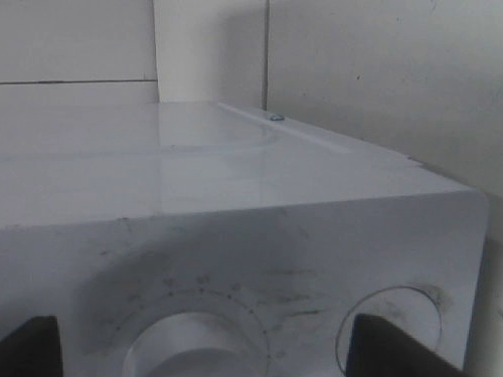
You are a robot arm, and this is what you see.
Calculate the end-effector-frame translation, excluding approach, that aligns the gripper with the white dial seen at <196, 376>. 0.1 centimetres to the left; 0.9 centimetres down
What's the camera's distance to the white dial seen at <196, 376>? 12.6 centimetres
